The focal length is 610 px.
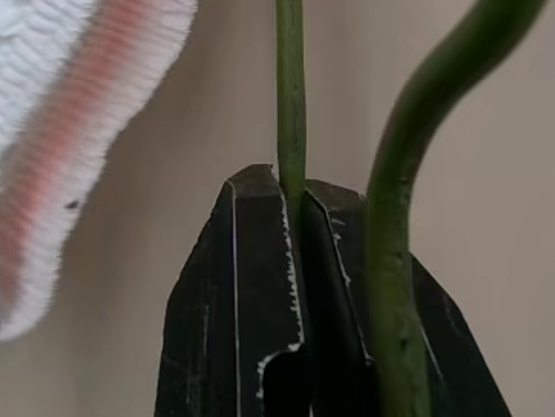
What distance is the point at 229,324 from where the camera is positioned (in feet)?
0.200

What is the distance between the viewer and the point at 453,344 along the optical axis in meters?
0.063

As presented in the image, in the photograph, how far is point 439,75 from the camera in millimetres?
60

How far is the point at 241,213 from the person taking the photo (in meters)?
0.072

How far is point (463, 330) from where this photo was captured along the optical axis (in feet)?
0.210

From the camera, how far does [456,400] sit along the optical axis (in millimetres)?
60

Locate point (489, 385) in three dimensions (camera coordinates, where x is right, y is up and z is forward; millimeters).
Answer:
(20, -17, 61)

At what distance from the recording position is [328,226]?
0.230 ft

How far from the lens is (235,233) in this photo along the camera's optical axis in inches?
2.73

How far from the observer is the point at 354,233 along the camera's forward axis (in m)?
0.070

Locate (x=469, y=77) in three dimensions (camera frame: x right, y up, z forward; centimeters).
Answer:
(1.9, 1.3, 6.0)

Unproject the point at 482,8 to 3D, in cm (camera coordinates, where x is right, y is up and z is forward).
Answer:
(1.9, 1.9, 5.6)
